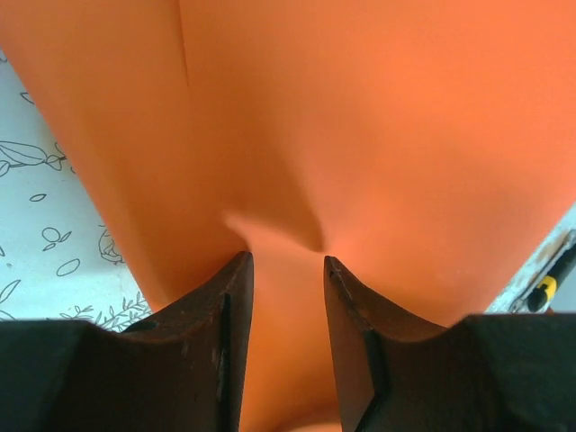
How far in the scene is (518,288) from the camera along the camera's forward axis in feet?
1.441

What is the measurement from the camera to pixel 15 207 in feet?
0.348

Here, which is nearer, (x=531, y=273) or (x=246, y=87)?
(x=246, y=87)

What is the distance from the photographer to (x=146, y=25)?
10.2cm

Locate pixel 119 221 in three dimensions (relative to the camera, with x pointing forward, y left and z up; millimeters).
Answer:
(120, 57, -2)

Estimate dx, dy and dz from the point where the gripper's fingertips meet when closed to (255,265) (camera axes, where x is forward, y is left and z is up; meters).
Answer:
(0.003, 0.014, -0.002)

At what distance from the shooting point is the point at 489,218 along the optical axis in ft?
0.569

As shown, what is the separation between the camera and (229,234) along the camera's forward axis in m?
0.142

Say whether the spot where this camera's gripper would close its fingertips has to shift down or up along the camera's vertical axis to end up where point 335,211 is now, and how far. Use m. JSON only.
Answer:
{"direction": "up", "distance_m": 0.021}

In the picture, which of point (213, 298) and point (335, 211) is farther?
point (335, 211)

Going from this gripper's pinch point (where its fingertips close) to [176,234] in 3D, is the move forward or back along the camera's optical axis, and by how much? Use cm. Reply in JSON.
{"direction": "back", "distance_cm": 1.8}

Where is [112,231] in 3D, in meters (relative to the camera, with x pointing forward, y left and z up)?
(0.122, 0.060, -0.005)

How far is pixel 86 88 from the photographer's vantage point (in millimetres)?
101

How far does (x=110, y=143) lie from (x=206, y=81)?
36 mm

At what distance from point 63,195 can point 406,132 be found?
0.127 meters

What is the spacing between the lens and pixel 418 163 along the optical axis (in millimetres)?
150

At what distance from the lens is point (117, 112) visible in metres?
0.107

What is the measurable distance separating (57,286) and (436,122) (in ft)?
0.515

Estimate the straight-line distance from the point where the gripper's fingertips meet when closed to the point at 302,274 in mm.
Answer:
17

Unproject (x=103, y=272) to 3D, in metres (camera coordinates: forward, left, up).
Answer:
(0.130, 0.067, -0.021)

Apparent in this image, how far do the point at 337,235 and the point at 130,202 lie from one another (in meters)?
0.086

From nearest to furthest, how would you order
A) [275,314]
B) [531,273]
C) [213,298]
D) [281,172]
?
[213,298], [281,172], [275,314], [531,273]

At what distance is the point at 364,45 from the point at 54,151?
0.353 feet

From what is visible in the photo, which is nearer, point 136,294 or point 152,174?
point 152,174

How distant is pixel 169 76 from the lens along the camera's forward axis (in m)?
0.111

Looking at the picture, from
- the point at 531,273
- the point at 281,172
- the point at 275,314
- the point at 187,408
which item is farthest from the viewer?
the point at 531,273
